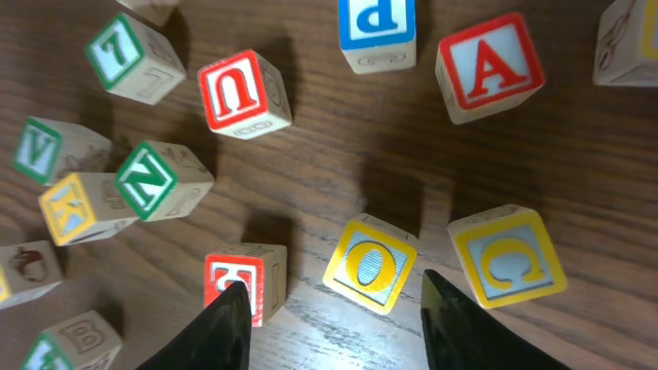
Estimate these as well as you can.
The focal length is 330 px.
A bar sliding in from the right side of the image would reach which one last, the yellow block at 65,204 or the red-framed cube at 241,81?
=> The yellow block
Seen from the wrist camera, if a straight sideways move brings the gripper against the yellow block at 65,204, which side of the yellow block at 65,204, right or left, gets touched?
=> Right
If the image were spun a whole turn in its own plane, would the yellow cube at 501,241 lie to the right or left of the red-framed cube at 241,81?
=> Right
